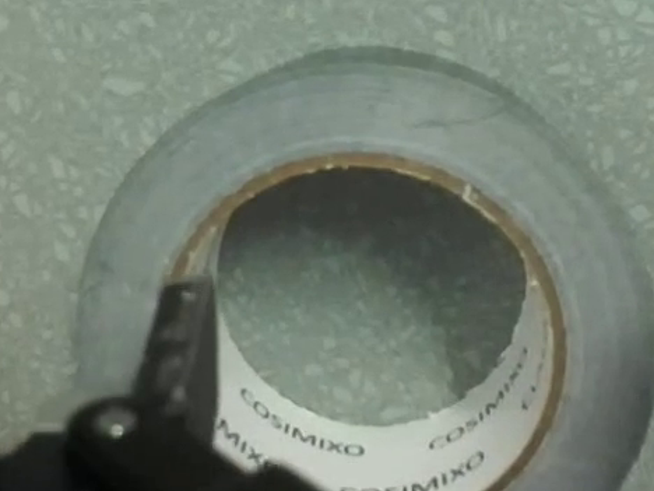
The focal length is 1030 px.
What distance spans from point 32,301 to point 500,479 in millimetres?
126

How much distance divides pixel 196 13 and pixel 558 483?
0.437 feet

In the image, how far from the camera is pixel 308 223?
0.253m

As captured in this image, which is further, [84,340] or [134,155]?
[134,155]

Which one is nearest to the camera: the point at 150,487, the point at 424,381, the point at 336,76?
the point at 150,487

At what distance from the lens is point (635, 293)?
19.7cm

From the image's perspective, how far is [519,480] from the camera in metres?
0.220

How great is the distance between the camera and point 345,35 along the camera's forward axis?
241 millimetres

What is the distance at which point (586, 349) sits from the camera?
7.87 inches

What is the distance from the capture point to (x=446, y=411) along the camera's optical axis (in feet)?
0.854

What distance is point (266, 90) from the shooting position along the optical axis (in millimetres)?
193

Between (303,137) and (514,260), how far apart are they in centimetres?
8.0

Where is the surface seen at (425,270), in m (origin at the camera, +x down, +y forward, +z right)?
(0.006, 0.254, 0.024)

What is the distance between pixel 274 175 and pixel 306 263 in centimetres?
6.3

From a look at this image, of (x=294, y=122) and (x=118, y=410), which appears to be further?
(x=294, y=122)

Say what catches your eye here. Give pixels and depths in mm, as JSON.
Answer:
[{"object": "tape", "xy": [365, 102], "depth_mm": 193}]

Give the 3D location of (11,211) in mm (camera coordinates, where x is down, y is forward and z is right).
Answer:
(-9, 260, -81)

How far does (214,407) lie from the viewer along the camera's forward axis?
6.03 inches
